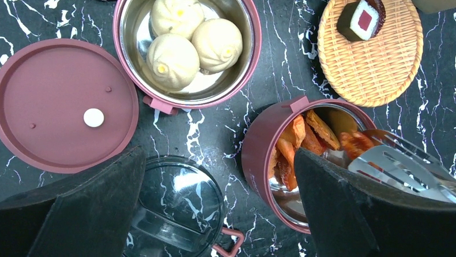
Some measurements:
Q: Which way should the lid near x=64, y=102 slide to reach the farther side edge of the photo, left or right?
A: right
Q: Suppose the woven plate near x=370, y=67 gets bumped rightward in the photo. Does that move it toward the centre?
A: no
